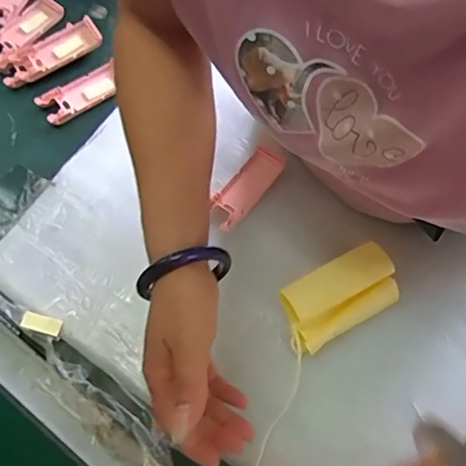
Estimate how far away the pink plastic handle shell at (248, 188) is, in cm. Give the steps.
Endpoints: (285, 156), (219, 227)
Actual size ~ 10.4 cm
Apparent size = sqrt((285 - 219)**2 + (227 - 156)**2) = 97 px
Focal length ~ 490 px
Depth = focal length * actual size / apparent size = 490 * 10.4 / 97 = 52.5 cm
